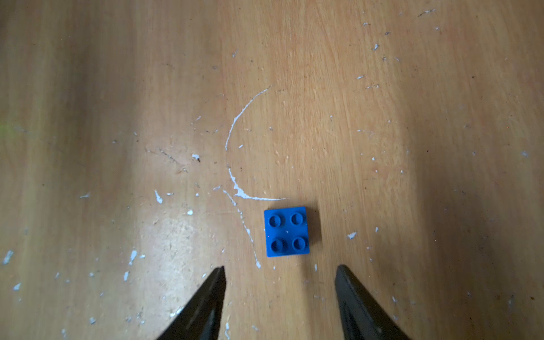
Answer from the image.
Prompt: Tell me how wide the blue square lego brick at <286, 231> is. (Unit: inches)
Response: 1.2 inches.

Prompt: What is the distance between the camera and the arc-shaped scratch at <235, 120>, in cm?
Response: 17.2 centimetres.

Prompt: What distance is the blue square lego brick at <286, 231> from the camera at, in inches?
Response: 5.4 inches.

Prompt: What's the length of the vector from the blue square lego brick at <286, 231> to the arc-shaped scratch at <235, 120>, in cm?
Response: 10.0 centimetres.

